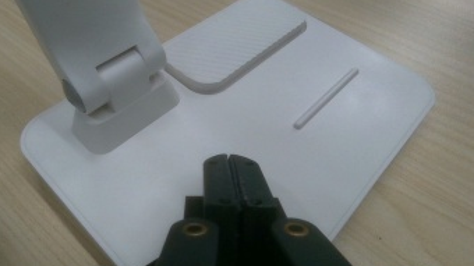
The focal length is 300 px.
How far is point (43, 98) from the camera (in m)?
0.162
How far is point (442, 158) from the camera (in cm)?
14.6
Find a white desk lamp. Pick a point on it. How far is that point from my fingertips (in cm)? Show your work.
Where the fingertips would meet: pixel (224, 179), depth ≈ 11.2 cm
White desk lamp: pixel (297, 102), depth ≈ 14.4 cm
Ahead = object depth − fingertip depth = 14.4 − 11.2 = 3.2 cm
Right of the fingertips ≈ 3.7 cm
Down from the fingertips ≈ -3.5 cm
Straight-line distance = √(ahead² + right² + down²) = √(3.2² + 3.7² + (-3.5)²) = 6.0 cm
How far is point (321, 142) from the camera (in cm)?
13.2
